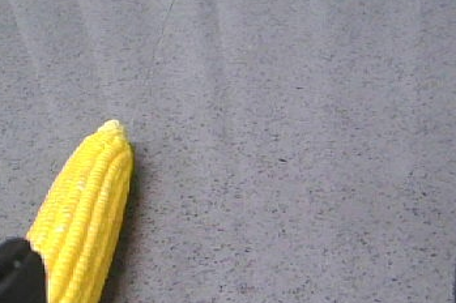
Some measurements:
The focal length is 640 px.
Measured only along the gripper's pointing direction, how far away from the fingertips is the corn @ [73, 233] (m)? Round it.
0.21m
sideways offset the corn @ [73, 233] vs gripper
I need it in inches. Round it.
4in to the left
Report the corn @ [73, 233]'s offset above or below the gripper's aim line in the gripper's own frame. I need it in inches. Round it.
5in down
